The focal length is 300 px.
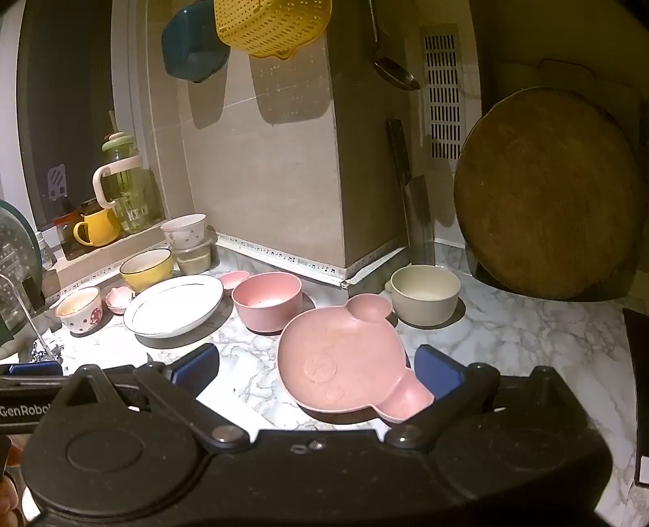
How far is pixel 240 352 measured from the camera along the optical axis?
431mm

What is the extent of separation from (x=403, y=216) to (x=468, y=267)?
0.171 m

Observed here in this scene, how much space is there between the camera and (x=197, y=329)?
0.487m

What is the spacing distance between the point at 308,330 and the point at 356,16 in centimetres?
49.0

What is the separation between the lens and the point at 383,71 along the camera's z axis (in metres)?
0.358

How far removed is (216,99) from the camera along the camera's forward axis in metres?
0.509

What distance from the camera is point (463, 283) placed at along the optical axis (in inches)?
21.38

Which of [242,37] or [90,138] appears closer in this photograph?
[242,37]

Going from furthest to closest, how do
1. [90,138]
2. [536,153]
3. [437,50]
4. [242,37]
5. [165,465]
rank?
1. [90,138]
2. [437,50]
3. [536,153]
4. [242,37]
5. [165,465]

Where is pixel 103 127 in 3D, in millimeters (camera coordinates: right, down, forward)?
(-529, -365, 535)

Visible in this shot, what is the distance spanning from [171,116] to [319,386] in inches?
27.44

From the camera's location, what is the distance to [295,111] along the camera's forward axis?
0.402m

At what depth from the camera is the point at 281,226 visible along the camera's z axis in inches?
21.10

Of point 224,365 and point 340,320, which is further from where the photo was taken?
point 340,320

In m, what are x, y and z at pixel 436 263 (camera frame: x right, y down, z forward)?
(0.250, -0.027, 0.610)

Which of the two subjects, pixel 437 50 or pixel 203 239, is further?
pixel 203 239

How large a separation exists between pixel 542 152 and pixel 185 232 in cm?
70.9

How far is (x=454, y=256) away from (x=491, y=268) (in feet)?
0.325

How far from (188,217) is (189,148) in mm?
176

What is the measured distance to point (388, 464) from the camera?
0.157ft

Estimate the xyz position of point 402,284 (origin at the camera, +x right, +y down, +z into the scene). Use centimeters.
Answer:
(14.0, 1.4, 49.5)

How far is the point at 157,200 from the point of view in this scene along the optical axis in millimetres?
693

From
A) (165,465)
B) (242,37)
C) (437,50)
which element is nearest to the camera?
(165,465)
